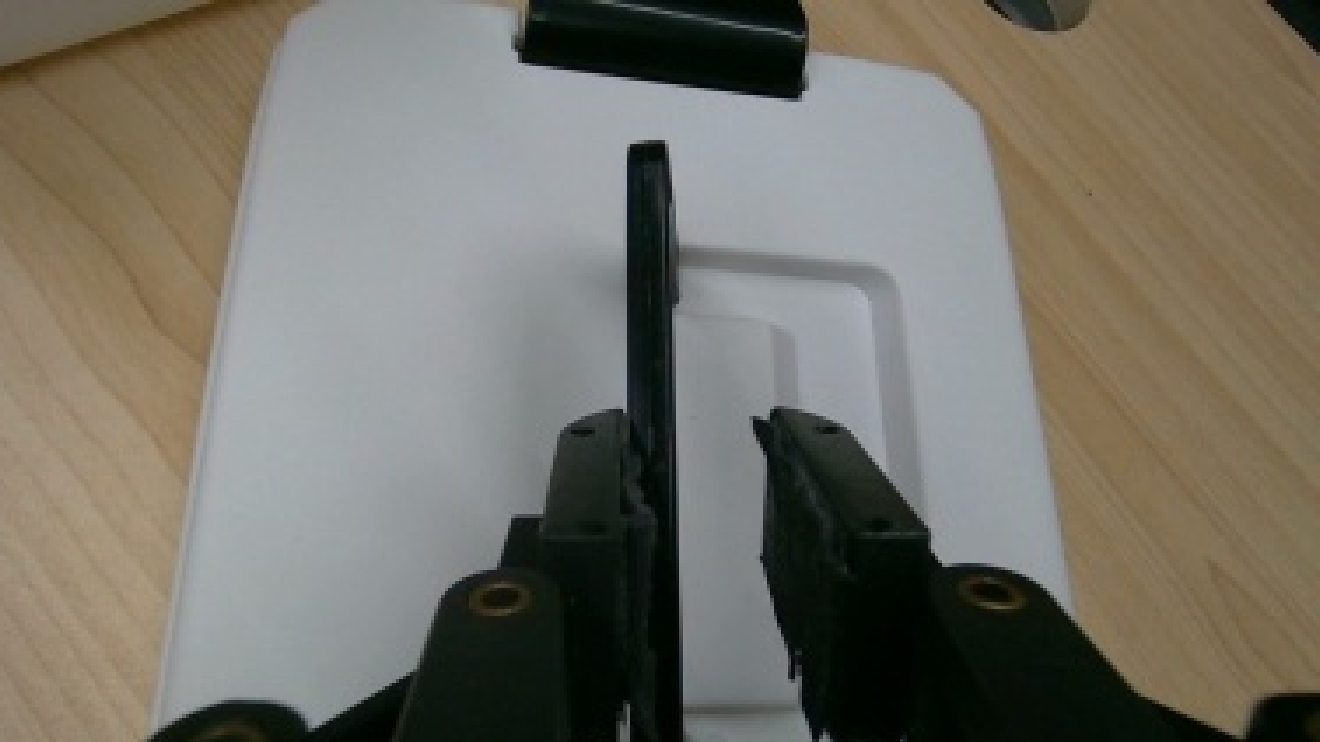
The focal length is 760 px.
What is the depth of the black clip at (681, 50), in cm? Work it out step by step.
Real size ≈ 6.9 cm
Opposite edges: (519, 50), (807, 50)
Size in the image = 807 - 519 = 288 px
Depth = focal length · real size / size in the image = 760 · 6.9 / 288 = 18.2 cm
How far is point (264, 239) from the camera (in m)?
0.151
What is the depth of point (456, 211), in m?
0.162
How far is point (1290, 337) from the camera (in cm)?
23.9
